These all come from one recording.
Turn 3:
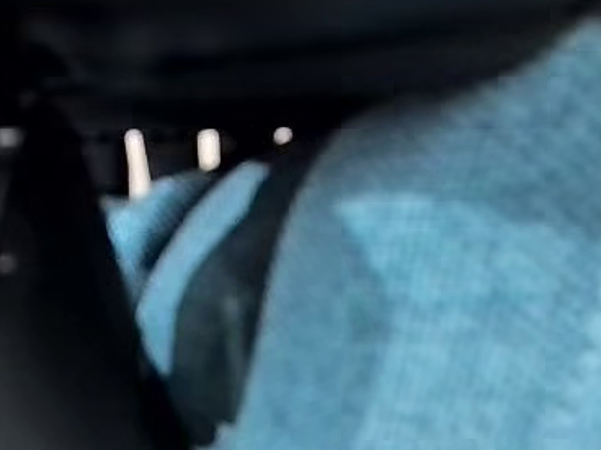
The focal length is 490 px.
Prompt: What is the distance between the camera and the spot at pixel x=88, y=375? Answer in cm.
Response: 6.9

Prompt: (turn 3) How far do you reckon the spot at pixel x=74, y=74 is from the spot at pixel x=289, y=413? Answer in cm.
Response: 6.1

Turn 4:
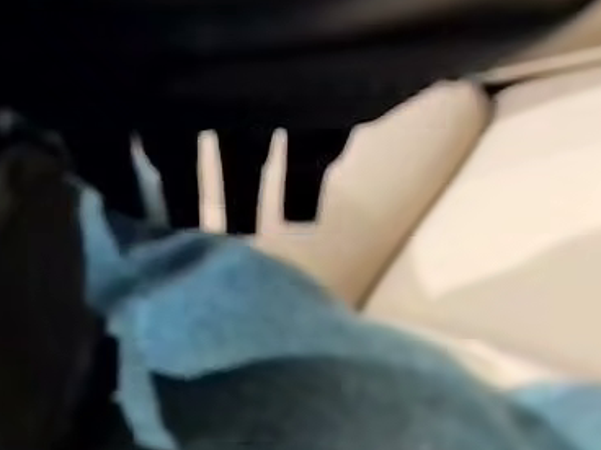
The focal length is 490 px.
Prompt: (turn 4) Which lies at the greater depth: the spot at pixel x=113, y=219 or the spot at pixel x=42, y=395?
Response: spot at pixel x=113, y=219

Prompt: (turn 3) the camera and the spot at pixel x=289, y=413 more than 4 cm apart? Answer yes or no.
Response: Yes.

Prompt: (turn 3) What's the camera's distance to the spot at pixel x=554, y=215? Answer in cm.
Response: 7.2

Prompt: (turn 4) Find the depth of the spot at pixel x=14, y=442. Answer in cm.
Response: 8.7

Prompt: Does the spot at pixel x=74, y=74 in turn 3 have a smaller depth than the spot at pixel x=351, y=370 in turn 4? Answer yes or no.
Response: Yes.

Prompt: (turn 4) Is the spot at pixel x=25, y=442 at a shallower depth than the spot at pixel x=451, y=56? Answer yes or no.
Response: No.

